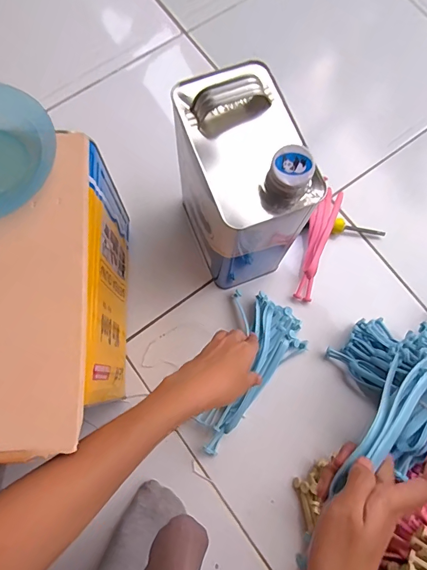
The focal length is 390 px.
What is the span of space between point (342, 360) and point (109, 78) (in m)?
0.590

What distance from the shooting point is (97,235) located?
391mm

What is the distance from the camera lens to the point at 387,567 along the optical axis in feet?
1.416

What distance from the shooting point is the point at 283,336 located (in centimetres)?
54.2

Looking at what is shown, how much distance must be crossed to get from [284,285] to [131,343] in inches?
9.50

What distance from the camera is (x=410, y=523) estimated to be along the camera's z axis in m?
0.428

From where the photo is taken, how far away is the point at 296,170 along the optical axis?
13.21 inches

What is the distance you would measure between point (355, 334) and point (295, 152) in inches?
12.05

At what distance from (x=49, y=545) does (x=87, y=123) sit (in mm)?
633

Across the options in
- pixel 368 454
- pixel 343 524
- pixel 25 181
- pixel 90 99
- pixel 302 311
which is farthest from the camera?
pixel 90 99

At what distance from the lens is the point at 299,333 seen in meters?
0.566

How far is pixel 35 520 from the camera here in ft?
0.854

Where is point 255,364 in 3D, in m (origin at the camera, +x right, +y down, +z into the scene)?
(0.057, 0.110, 0.531)

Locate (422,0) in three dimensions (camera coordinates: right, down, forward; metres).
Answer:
(0.982, -1.335, 1.817)

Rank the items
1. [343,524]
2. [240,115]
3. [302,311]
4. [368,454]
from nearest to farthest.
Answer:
[343,524], [368,454], [240,115], [302,311]

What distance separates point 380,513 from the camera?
25.7 centimetres

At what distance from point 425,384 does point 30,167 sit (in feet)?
1.305

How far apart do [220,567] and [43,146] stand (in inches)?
20.84

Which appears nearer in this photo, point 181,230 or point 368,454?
point 368,454

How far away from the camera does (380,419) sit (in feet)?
1.034

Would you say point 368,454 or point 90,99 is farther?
point 90,99

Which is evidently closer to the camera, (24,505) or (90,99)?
(24,505)

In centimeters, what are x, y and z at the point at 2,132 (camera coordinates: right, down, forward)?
(-19.4, -14.1, 35.6)
